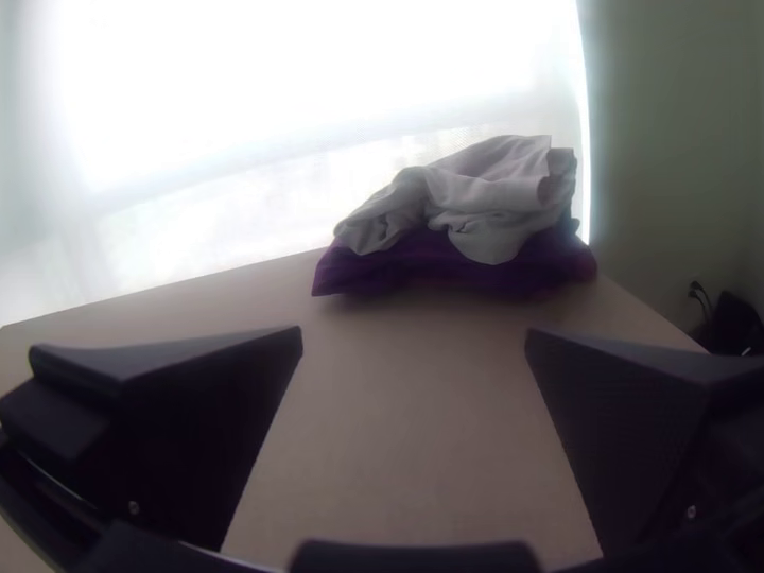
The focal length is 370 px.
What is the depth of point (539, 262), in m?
0.32
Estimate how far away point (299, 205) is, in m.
0.74
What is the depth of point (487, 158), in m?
0.40
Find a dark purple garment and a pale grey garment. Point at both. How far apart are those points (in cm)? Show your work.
Dark purple garment: at (424, 261), depth ≈ 35.4 cm
Pale grey garment: at (488, 195), depth ≈ 30.2 cm
Gap in the image plane ≈ 7.8 cm
Depth gap = 35.4 − 30.2 = 5.2 cm
Straight-line distance = √(gap in the image plane² + depth gap²) = √(7.8² + 5.2²) = 9.4 cm
